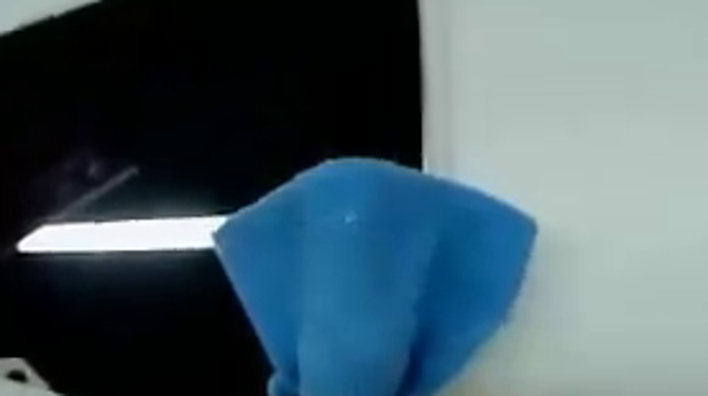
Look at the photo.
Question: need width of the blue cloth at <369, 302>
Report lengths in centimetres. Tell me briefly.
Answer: The span of the blue cloth at <369, 302> from edge to edge is 6 cm.

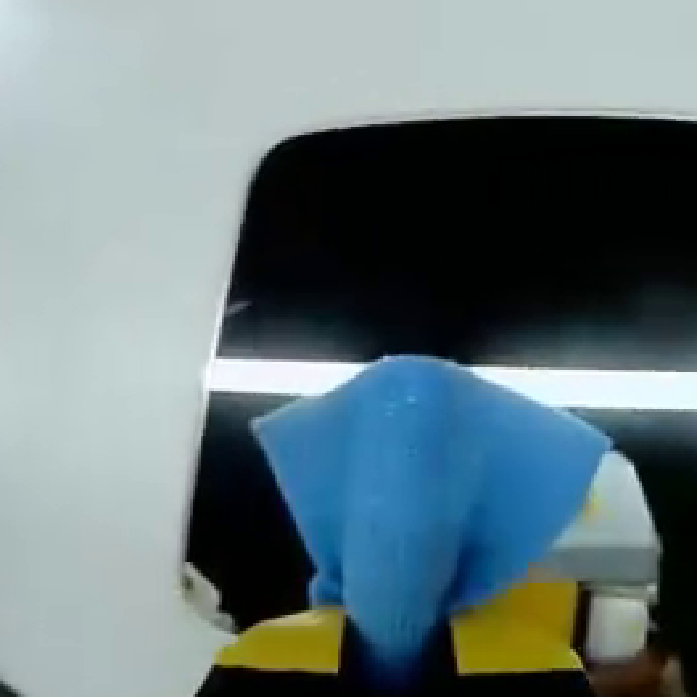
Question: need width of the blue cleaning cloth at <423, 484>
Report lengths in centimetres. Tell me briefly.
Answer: The span of the blue cleaning cloth at <423, 484> from edge to edge is 5 cm.

